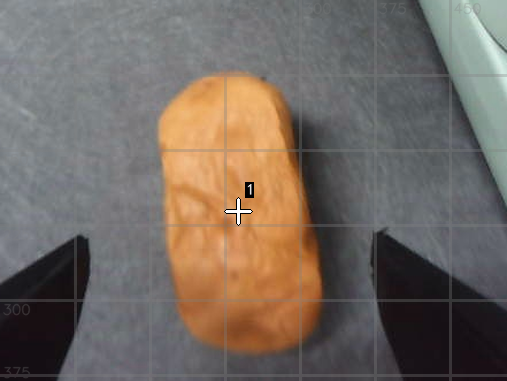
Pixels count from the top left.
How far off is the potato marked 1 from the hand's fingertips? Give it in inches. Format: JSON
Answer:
{"answer_in": 1.7}
